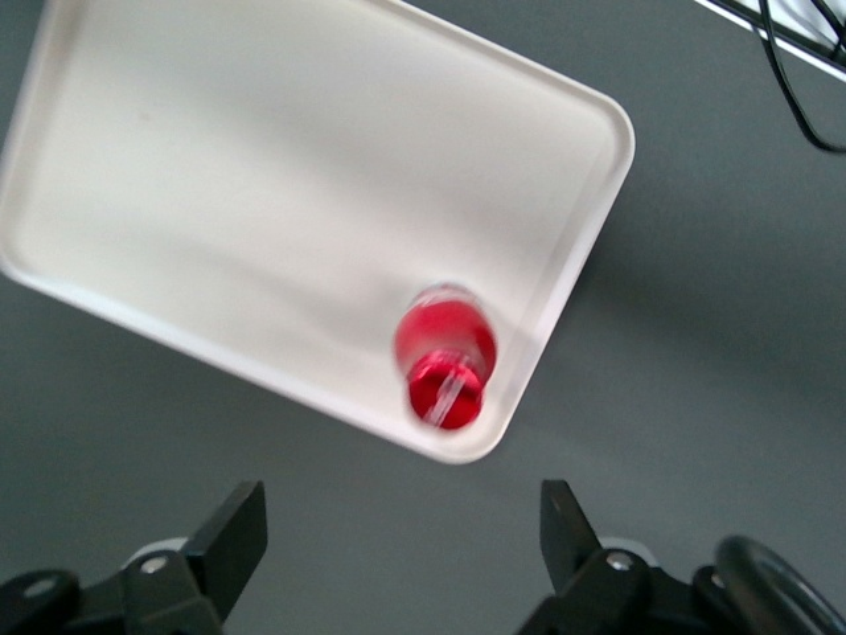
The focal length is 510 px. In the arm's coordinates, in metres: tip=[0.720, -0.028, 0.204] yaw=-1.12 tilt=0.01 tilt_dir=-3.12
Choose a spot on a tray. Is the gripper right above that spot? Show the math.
Tray: pixel (266, 199)
Where the gripper would land: (409, 413)
Error right in the picture ≈ -0.098 m
Error up in the picture ≈ 0.109 m
Picture right, in the arm's axes = (cos(yaw), sin(yaw)) = (cos(-1.12), sin(-1.12)) = (0.436, -0.900)
Picture up, in the arm's axes = (-sin(yaw), cos(yaw)) = (0.900, 0.436)
Move = error right × picture right + error up × picture up = -0.098 × (0.436, -0.900) + 0.109 × (0.900, 0.436) = (0.055, 0.136) m
Target = tip + move = (0.720, -0.028) + (0.055, 0.136) = (0.775, 0.108) m
Length of the move = √(0.055² + 0.136²) = 0.147 m
Lined up (within 0.02 m)? 0.147 ≥ 0.02, so no
